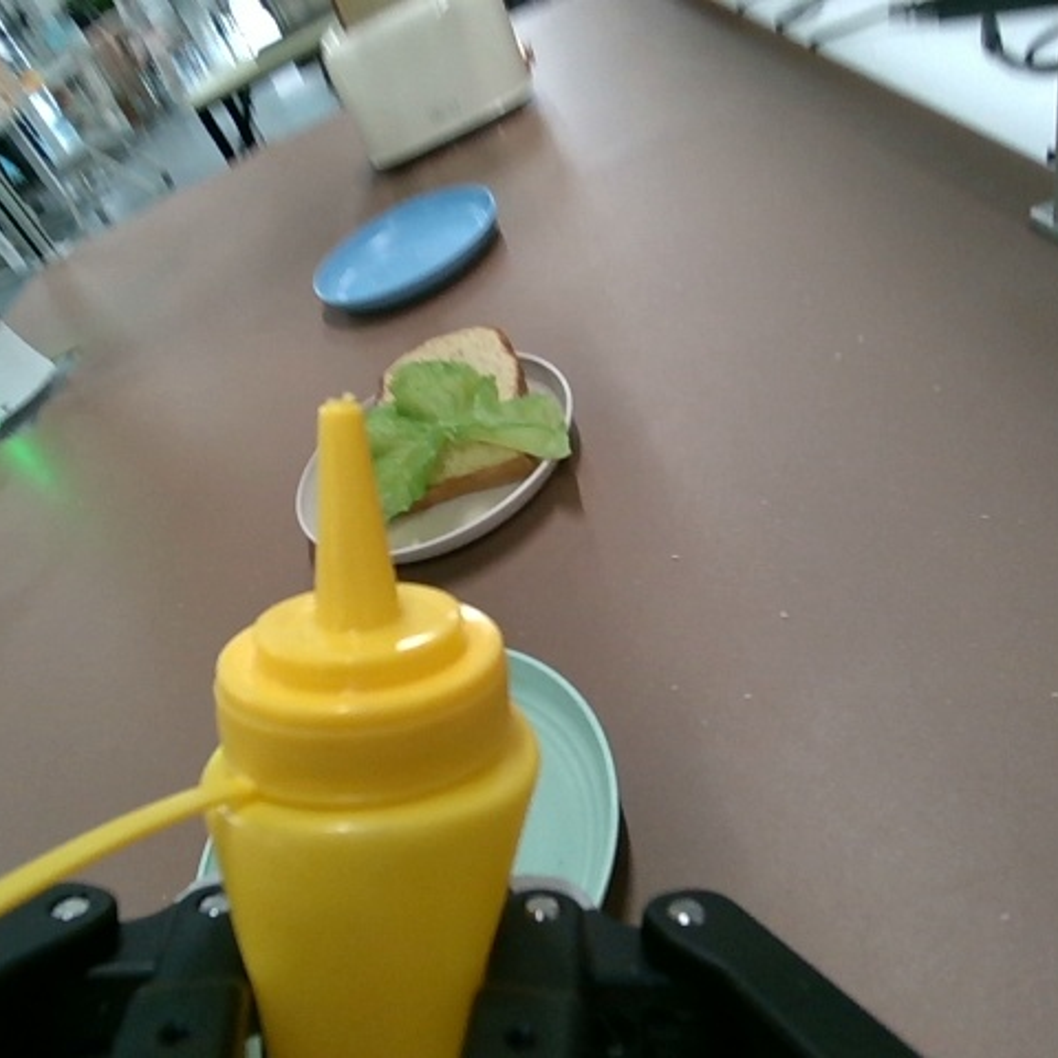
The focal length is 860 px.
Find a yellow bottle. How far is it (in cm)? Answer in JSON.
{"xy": [378, 750], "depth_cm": 9.4}
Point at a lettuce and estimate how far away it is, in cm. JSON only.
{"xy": [446, 402], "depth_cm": 54.8}
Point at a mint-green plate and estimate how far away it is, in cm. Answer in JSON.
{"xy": [574, 816], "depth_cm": 34.7}
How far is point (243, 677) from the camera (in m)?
0.100
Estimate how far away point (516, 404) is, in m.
0.526
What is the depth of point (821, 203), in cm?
62.7
